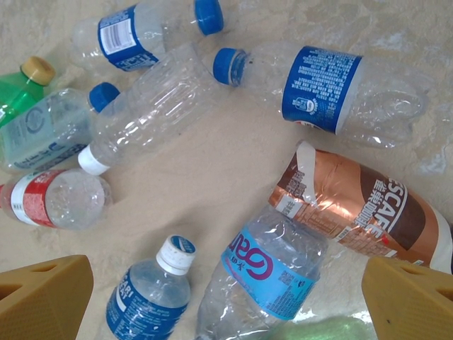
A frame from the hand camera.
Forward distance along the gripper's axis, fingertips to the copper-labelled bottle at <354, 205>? ~7.5 cm
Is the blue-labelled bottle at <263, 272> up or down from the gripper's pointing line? down
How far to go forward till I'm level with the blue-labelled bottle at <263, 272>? ~7.7 cm
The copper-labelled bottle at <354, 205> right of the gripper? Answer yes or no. yes
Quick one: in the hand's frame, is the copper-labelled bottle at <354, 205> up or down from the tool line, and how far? down 2.5 cm
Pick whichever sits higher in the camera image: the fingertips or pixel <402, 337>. the fingertips
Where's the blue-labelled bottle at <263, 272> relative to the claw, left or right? right
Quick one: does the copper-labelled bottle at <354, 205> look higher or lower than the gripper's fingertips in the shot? higher
